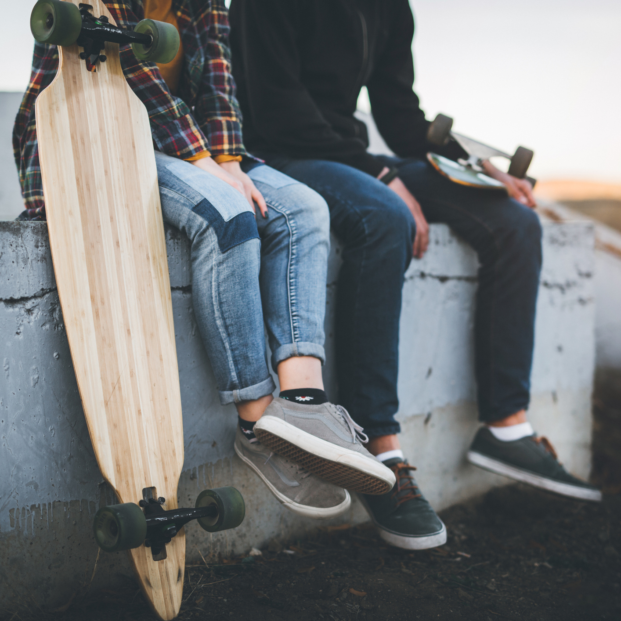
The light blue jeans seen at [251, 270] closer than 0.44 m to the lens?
nope
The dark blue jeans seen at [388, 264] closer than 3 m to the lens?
yep
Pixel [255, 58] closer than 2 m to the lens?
yep
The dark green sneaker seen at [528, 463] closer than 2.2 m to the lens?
yep
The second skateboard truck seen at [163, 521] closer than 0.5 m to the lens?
nope
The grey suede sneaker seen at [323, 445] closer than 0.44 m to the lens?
nope
